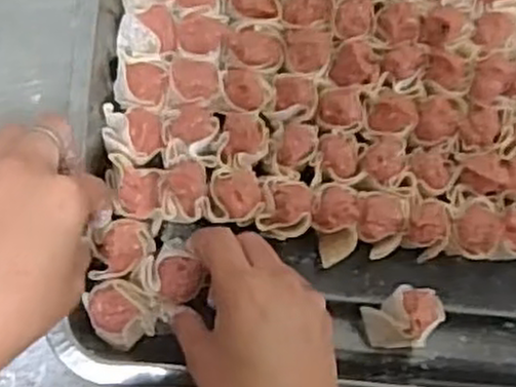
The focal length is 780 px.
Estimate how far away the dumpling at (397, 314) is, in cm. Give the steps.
Edge pixels: (360, 316), (445, 316)
Physical span ≈ 5.0 cm
Span in pixels = 445 - 360 = 85 px
Depth = focal length * physical span / span in pixels = 780 * 5.0 / 85 = 45.9 cm
